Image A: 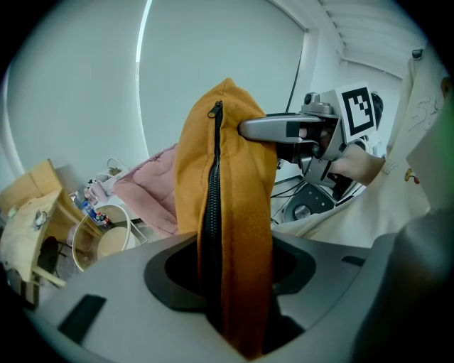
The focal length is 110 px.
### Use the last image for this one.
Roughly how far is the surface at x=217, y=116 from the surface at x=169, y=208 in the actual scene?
approximately 62.6 cm

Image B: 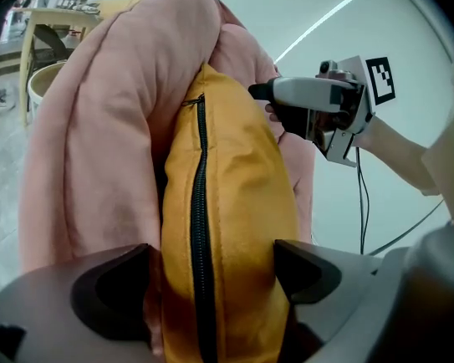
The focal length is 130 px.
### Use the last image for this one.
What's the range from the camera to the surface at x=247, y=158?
approximately 9.8 cm

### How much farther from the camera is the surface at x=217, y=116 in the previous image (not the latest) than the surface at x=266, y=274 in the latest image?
2.4 cm

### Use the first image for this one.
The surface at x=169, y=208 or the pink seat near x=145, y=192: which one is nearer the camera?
the pink seat near x=145, y=192

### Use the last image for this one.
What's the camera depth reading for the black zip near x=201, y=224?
approximately 9.1 cm

